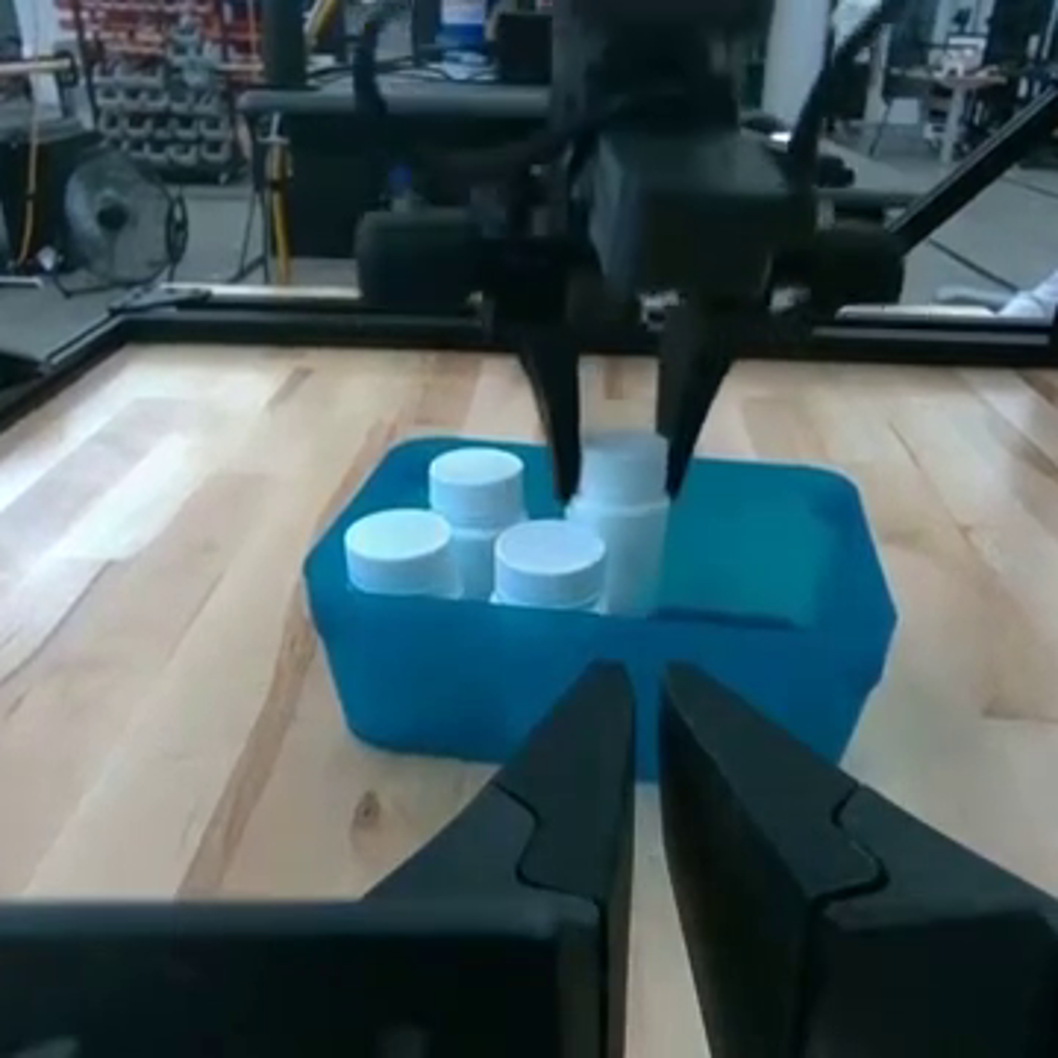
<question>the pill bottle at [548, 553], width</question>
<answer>36mm</answer>
